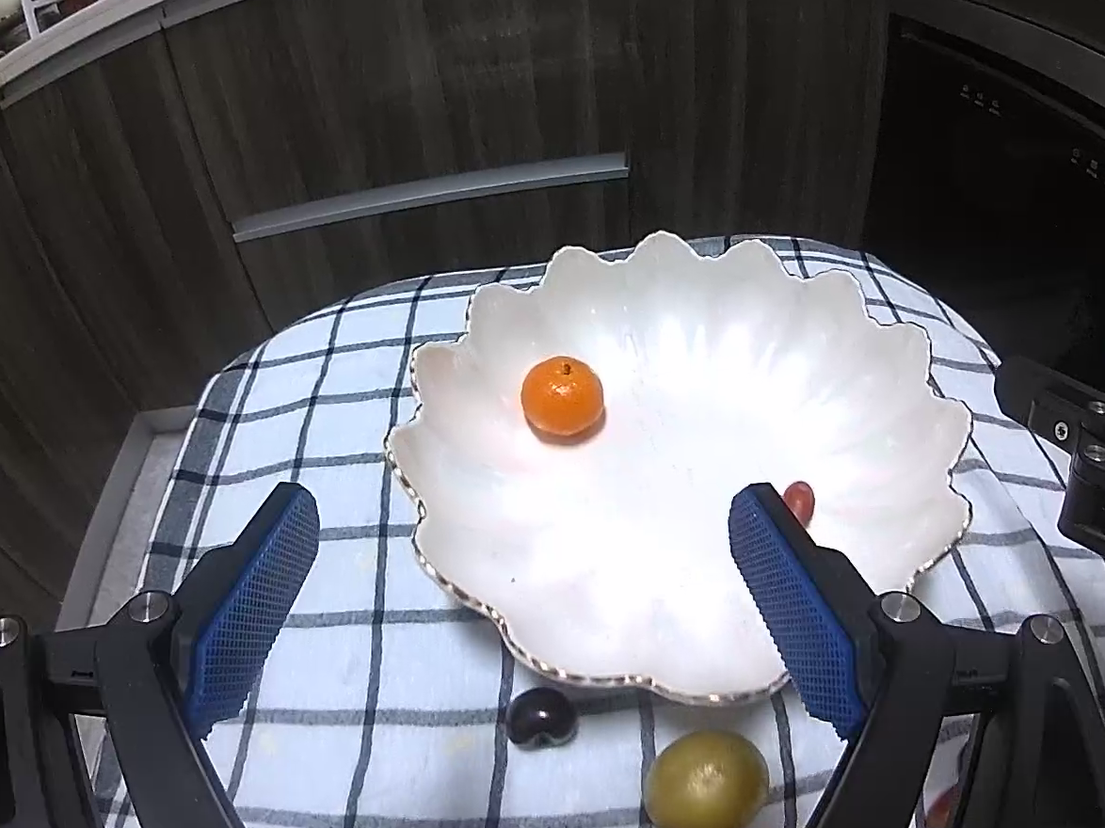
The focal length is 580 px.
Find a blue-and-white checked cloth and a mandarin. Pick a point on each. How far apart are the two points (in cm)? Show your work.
Blue-and-white checked cloth: pixel (361, 747), depth ≈ 19.9 cm
Mandarin: pixel (564, 399), depth ≈ 30.8 cm
Difference across the image ≈ 17.3 cm
Depth difference = 30.8 - 19.9 = 10.9 cm
Total distance = sqrt(difference across the image^2 + depth difference^2) = sqrt(17.3^2 + 10.9^2) = 20.4 cm
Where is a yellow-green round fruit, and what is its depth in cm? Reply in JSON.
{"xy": [707, 787], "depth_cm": 14.5}
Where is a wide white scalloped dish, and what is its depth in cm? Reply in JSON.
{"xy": [493, 540], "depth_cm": 26.4}
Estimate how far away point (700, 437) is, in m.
0.314
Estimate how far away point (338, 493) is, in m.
0.313
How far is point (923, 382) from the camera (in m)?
0.250
